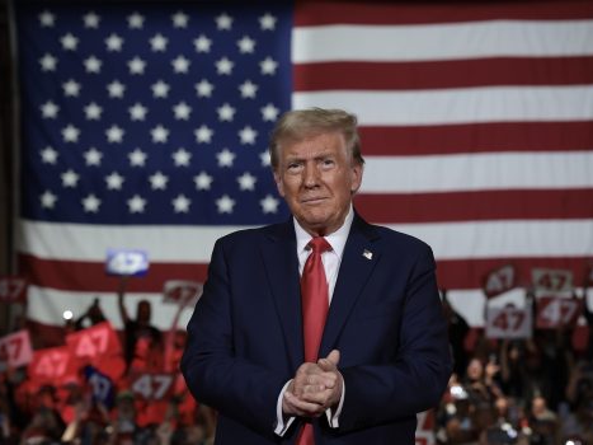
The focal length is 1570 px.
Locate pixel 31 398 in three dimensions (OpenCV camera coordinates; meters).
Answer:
(-1.87, 1.24, 11.12)

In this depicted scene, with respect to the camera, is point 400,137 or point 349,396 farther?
point 400,137

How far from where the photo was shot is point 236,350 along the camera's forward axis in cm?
251

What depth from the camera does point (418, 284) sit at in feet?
8.32

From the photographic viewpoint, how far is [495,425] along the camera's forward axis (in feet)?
28.7

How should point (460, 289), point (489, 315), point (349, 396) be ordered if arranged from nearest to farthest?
point (349, 396)
point (489, 315)
point (460, 289)

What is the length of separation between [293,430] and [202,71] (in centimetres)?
1140

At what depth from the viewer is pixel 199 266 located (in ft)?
44.2

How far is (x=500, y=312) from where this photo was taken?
1094cm

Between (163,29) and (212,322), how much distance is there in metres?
11.4

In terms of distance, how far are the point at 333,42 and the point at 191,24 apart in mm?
1267

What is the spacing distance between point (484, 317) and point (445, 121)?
79.3 inches

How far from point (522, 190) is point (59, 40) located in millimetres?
4192

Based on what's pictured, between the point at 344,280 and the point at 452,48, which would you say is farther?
the point at 452,48

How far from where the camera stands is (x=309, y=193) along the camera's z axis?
2.47 meters

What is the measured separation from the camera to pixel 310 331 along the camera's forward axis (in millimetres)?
2481

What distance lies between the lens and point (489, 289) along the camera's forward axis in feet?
39.1

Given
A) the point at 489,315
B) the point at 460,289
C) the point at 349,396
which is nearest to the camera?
the point at 349,396

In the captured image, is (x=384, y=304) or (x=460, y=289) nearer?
(x=384, y=304)

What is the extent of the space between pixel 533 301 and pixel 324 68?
3.10m

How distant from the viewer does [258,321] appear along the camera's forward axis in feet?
8.16

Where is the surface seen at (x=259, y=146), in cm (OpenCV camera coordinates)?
(-32, -65, 1350)

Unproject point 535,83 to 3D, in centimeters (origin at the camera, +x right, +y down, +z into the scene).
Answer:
(201, -117, 1318)
